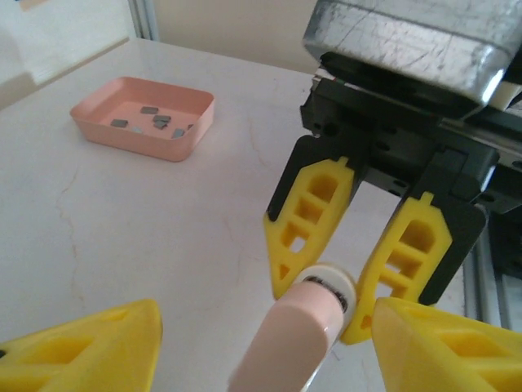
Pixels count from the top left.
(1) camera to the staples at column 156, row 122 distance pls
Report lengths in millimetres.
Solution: Around 505 millimetres.
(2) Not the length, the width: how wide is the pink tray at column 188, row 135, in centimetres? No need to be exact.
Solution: 19 centimetres or so.
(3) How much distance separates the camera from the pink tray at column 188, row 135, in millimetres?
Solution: Roughly 433 millimetres.
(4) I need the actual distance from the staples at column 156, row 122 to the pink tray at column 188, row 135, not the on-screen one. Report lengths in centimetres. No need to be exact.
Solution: It's about 10 centimetres.
